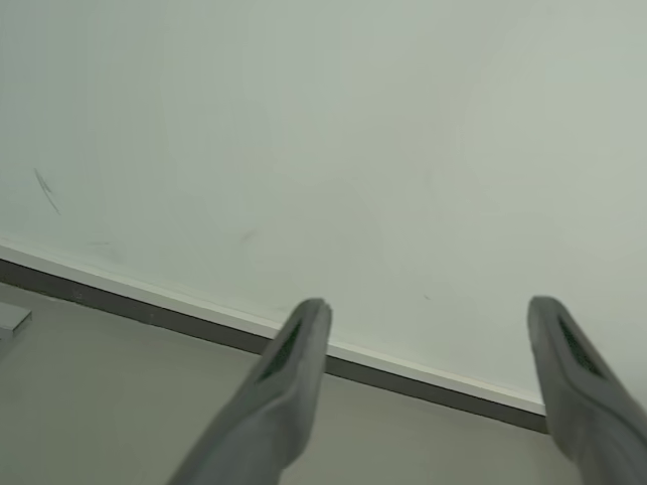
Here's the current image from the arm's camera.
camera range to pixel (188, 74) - 24.6 inches.
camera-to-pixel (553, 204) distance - 24.9 inches.
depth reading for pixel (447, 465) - 28.1 inches.
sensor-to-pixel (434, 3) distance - 21.6 inches.
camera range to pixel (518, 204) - 25.2 inches.
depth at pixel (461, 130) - 23.9 inches.
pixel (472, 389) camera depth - 30.9 inches.
